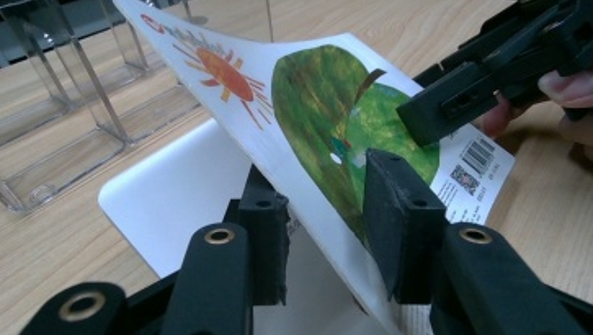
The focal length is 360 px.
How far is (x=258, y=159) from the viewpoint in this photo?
94 mm

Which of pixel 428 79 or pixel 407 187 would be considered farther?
pixel 428 79

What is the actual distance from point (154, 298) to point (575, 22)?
17.9 cm

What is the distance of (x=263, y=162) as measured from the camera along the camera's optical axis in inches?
3.73

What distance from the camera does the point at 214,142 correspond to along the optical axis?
0.584ft

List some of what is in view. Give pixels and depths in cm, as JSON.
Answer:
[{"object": "lifted cover", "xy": [317, 105], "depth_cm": 16.4}, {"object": "white page", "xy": [182, 201], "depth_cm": 15.1}]

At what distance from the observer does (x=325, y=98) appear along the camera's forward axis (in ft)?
0.563

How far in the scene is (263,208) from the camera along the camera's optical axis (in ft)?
0.249

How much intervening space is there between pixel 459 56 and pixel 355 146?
11.2cm

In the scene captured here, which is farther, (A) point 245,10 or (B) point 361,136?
(A) point 245,10

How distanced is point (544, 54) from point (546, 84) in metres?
0.031

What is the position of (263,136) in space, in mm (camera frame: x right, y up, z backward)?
(-10, 10, -109)

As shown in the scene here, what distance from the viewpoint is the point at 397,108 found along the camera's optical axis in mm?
178

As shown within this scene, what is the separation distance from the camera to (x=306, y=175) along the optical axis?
0.107 meters

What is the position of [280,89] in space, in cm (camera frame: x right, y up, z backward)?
(-0.7, 3.4, -15.5)

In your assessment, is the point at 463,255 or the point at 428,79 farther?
the point at 428,79

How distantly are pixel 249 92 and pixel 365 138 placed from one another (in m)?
0.063

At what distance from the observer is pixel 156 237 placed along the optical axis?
0.434ft
